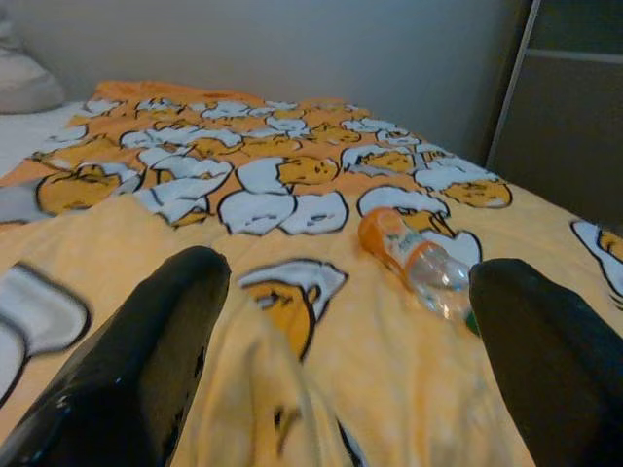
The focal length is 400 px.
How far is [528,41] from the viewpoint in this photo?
139.0 centimetres

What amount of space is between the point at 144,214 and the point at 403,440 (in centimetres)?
31.0

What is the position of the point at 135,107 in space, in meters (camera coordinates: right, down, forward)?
(-0.474, -0.334, 1.038)

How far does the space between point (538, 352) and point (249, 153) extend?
73.5 centimetres

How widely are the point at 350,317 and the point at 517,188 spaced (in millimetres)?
481

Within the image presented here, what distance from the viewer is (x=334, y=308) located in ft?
1.203

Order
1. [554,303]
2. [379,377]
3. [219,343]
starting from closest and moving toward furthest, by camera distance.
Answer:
[554,303], [219,343], [379,377]

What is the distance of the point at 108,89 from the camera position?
1160 millimetres

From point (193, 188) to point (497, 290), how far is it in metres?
0.569

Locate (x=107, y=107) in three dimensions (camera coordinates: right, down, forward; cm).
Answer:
(-54.3, -33.1, 102.8)

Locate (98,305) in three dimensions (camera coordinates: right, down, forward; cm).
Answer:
(-15.7, 5.1, 28.7)

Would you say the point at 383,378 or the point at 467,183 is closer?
the point at 383,378

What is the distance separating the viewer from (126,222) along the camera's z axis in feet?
1.239

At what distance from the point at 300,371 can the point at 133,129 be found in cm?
79.4

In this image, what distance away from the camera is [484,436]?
280 mm

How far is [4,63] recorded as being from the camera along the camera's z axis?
0.974 meters

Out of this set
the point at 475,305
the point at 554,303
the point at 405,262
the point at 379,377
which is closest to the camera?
the point at 554,303

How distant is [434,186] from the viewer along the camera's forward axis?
0.664m

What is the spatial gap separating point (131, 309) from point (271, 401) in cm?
18.9

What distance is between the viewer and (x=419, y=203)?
0.593 metres

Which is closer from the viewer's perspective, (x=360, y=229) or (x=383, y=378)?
(x=383, y=378)

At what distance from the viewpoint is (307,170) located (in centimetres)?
70.1
